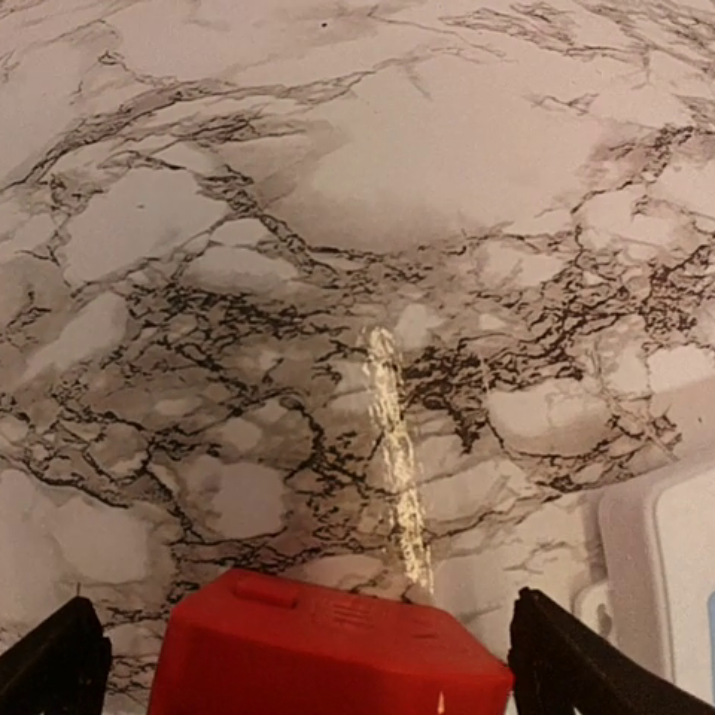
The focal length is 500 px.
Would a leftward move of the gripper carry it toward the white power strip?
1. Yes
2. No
2.
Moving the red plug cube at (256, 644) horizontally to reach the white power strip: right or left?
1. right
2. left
1.
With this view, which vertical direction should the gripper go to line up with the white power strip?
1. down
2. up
2.
